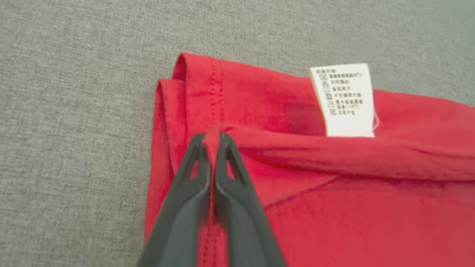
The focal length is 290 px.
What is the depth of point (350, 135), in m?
0.128
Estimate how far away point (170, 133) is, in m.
0.131
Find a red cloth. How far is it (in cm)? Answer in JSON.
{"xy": [408, 209], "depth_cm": 16.1}
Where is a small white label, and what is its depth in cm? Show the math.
Position in the image: (343, 87)
Opposite edges: (340, 64), (345, 136)
Size in pixels = √((345 − 340)² + (136 − 64)²) = 72 px
Physical size ≈ 3.2 cm
Distance from the camera = focal length × physical size / size in pixels = 290 × 3.2 / 72 = 12.9 cm
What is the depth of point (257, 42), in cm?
18.0
